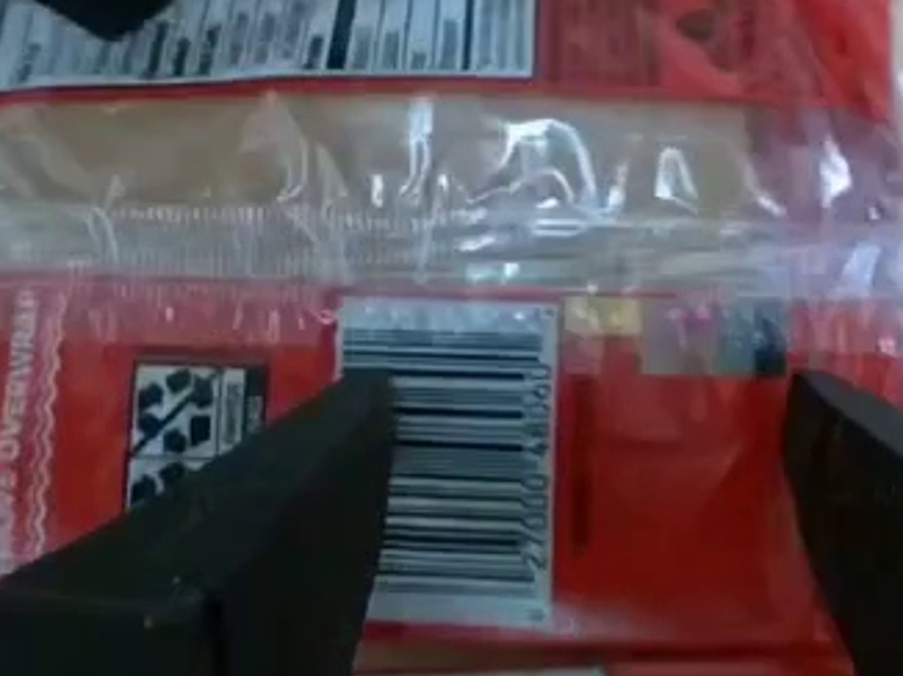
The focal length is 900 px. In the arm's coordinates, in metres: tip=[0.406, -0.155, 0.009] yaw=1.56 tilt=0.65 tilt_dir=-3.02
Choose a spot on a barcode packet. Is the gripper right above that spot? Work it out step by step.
Barcode packet: pixel (555, 561)
Going straight down, the gripper lands at: (590, 409)
Gap right in the picture ≈ -0.005 m
Gap up in the picture ≈ -0.018 m
Picture right, in the arm's axes = (cos(yaw), sin(yaw)) = (cos(1.56), sin(1.56)) = (0.011, 1.000)
Picture up, in the arm's axes = (-sin(yaw), cos(yaw)) = (-1.000, 0.011)
Move = gap right × picture right + gap up × picture up = -0.005 × (0.011, 1.000) + (-0.018) × (-1.000, 0.011) = (0.018, -0.005) m
Target = tip + move = (0.406, -0.155) + (0.018, -0.005) = (0.424, -0.160) m
Length of the move = √(0.018² + (-0.005)²) = 0.019 m
Lined up (within 0.02 m)? 0.019 < 0.02, so yes
